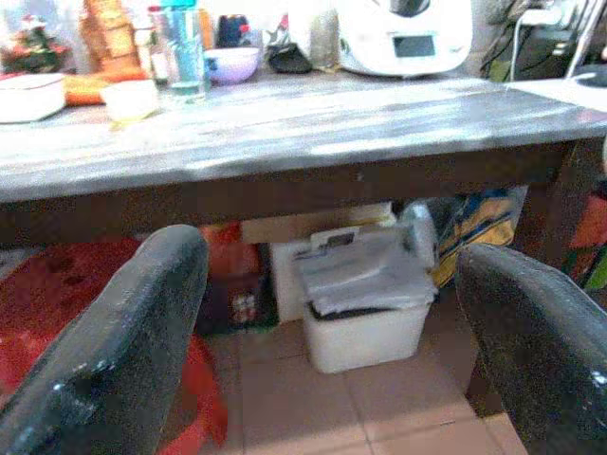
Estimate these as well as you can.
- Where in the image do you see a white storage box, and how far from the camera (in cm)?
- (364, 309), 90.9cm
